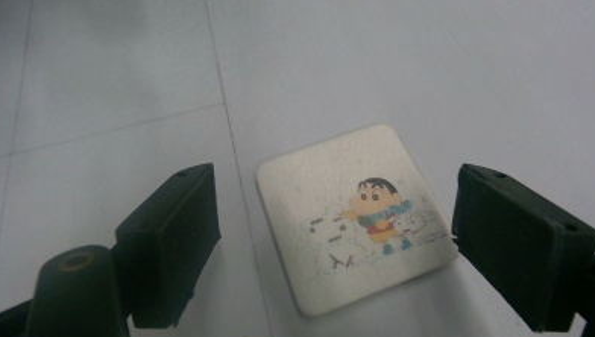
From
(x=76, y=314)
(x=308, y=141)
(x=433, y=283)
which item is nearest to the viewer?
(x=76, y=314)

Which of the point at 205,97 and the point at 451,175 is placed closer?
the point at 451,175

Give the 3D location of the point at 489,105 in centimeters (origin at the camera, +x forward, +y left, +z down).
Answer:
(13.7, -8.1, -2.7)

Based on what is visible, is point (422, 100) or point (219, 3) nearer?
point (422, 100)

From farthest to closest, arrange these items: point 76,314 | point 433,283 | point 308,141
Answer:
point 308,141 → point 433,283 → point 76,314

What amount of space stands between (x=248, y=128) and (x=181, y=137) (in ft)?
0.092

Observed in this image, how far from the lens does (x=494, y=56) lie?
0.148 metres

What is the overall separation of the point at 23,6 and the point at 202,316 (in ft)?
0.623

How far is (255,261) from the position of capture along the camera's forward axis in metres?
0.115

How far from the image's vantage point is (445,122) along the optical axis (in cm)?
13.5

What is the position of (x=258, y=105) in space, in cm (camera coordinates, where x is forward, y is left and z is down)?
(14.3, 1.7, -2.7)

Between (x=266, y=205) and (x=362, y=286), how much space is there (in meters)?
0.043

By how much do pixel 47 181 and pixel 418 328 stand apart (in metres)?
0.148

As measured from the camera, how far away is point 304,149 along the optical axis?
0.128 meters

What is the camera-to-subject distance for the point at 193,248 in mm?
81

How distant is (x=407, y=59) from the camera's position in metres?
0.150

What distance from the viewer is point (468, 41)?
0.152m

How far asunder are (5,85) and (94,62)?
41 millimetres

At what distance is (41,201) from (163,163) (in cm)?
4.8

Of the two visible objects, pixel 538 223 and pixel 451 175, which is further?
pixel 451 175

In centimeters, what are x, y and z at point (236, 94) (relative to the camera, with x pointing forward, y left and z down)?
(14.6, 2.7, -3.3)

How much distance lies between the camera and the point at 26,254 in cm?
12.1

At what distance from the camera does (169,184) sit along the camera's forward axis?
0.085m
